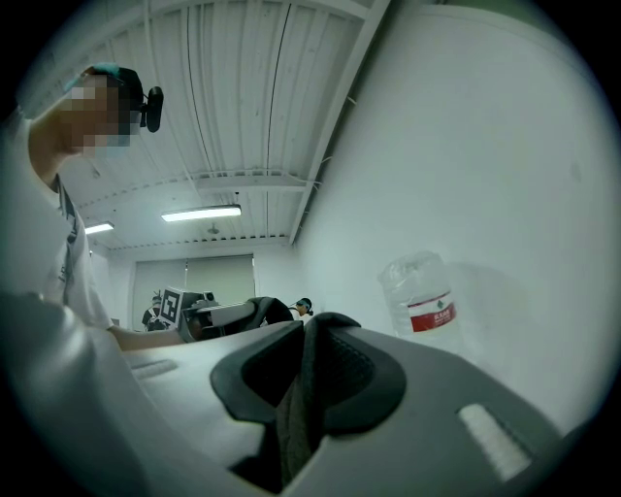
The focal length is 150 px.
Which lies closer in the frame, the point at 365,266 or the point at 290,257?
the point at 365,266

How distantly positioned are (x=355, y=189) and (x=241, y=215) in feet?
7.204

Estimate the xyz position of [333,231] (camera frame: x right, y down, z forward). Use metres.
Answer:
(0.250, -0.189, 1.640)

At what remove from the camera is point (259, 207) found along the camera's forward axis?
2.449 meters

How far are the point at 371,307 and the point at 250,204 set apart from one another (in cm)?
230.9

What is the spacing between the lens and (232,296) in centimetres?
295.5

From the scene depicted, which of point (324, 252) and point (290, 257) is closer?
point (324, 252)

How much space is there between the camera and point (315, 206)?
7.060 ft

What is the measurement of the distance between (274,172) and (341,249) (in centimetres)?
136.8

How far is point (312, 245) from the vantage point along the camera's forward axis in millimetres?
2363

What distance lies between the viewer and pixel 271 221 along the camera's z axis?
2961mm

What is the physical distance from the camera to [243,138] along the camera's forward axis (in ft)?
4.211

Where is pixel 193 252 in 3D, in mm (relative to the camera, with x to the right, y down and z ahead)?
(-2852, 115, 2983)

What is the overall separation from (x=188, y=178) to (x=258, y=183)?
33.91 inches

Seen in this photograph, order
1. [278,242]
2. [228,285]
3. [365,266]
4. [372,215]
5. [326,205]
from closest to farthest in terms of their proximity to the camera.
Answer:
[372,215]
[365,266]
[326,205]
[228,285]
[278,242]

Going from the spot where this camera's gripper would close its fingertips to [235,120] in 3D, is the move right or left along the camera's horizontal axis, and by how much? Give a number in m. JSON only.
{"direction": "left", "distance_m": 0.749}

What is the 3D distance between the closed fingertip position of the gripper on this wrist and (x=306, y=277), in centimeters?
280.0

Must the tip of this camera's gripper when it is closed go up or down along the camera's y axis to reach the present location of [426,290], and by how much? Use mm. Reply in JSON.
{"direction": "down", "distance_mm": 91}

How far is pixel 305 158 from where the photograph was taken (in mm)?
1708

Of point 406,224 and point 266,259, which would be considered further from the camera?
point 266,259

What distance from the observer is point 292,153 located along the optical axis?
63.44 inches

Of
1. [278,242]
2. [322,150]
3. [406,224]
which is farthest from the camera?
[278,242]

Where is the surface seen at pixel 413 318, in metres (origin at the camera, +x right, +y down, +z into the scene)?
(0.349, 0.241, 0.409)

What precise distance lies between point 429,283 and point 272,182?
6.421 ft

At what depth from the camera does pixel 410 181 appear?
0.658 metres

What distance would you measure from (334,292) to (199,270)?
3257mm

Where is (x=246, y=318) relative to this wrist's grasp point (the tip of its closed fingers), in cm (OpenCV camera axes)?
(-9.9, 6.4, 11.0)
